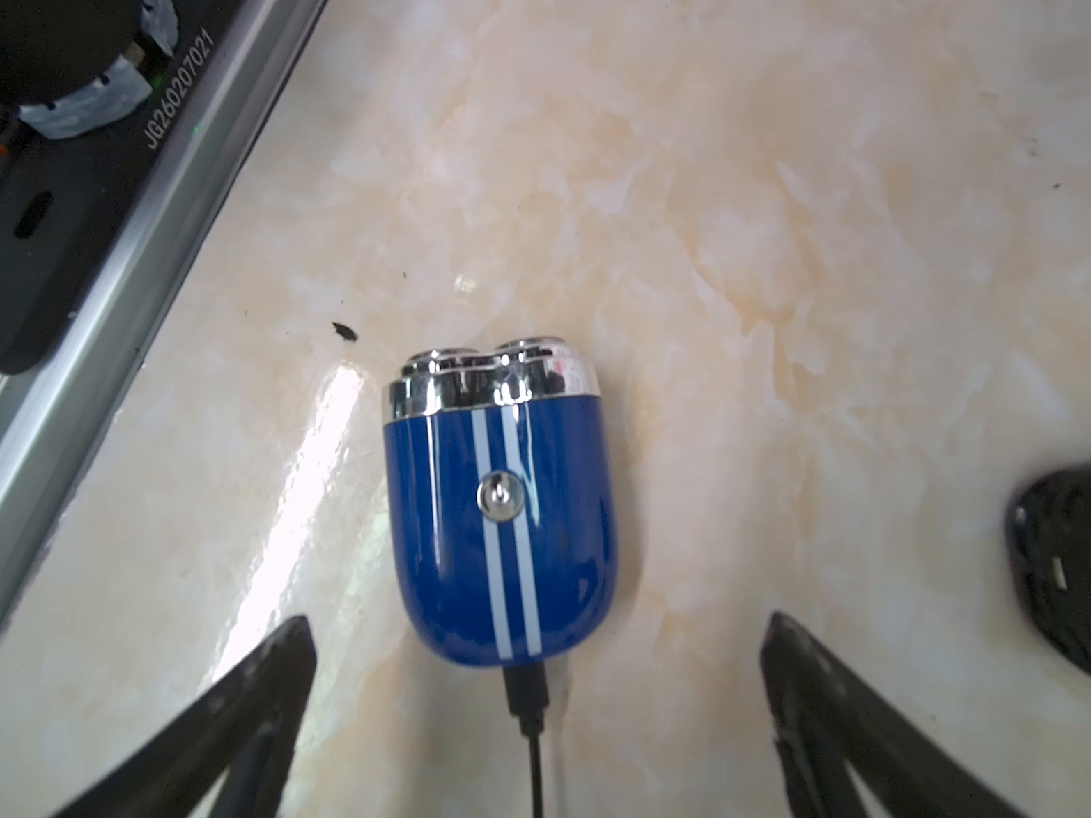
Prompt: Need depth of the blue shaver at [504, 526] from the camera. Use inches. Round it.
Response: I'd say 4 in.

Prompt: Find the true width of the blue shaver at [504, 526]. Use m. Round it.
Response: Probably around 0.05 m.

